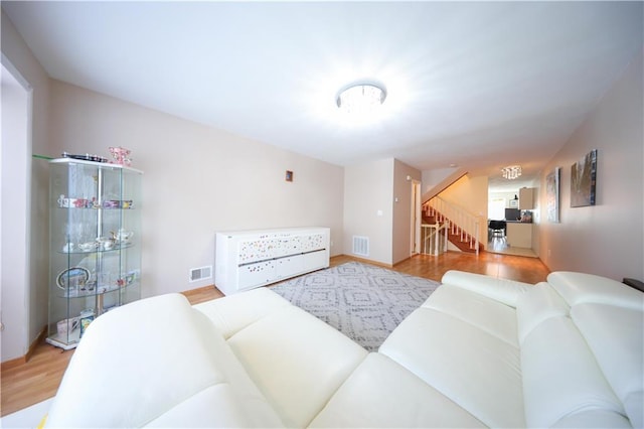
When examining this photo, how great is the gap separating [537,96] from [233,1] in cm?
272

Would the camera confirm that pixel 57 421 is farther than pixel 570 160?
No

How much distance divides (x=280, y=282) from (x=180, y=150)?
2.28m

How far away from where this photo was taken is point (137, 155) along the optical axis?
224 cm

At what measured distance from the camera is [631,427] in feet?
1.66

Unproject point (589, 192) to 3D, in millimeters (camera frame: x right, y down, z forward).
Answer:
(2814, -228, 2082)

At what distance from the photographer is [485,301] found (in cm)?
151

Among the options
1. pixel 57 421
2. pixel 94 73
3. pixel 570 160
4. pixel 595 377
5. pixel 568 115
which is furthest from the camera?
pixel 570 160

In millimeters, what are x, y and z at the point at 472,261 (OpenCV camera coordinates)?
(3544, 1102, 4656)

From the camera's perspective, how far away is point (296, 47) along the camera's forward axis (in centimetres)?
141

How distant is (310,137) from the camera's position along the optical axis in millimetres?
3057

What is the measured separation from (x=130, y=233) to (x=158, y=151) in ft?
3.24

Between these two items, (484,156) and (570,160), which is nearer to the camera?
(570,160)

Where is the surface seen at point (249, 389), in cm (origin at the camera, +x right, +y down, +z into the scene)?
(-23, 55, 62)

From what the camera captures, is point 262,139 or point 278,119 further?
point 262,139

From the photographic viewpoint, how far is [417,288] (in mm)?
2898

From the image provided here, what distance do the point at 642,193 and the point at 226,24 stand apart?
10.2 feet

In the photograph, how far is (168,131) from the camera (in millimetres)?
2430

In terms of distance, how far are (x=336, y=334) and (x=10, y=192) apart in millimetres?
2472

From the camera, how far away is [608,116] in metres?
1.85

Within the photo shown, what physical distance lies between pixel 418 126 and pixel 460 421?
2.80 metres

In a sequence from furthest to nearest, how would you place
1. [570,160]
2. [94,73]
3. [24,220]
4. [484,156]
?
[484,156] → [570,160] → [94,73] → [24,220]

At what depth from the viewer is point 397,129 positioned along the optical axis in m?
2.71
